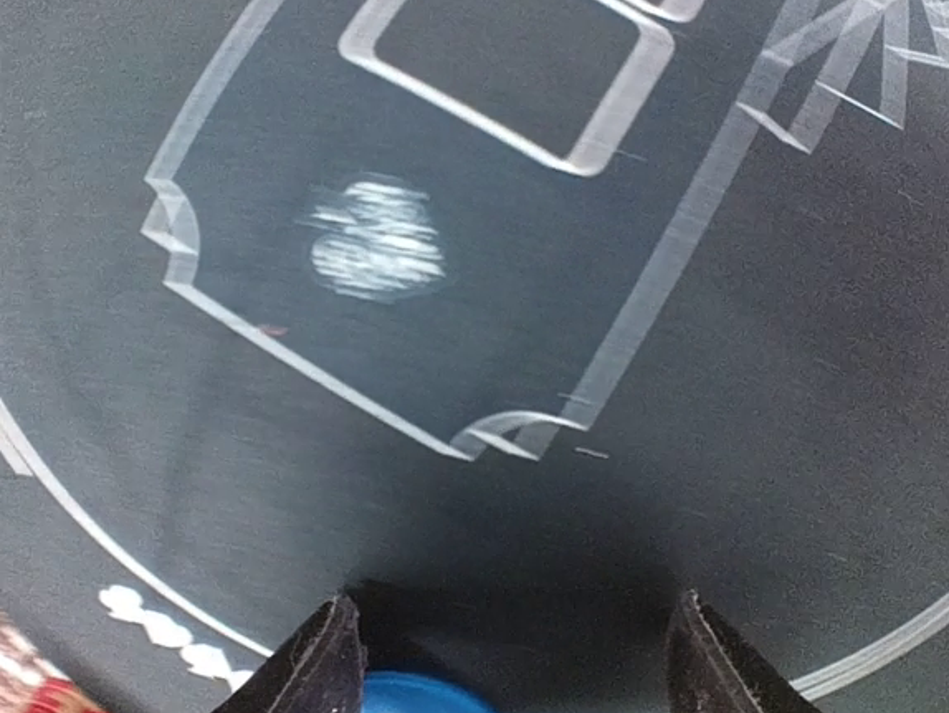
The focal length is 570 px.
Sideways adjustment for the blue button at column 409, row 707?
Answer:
left: 2.0 cm
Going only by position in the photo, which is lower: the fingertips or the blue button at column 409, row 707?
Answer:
the blue button at column 409, row 707
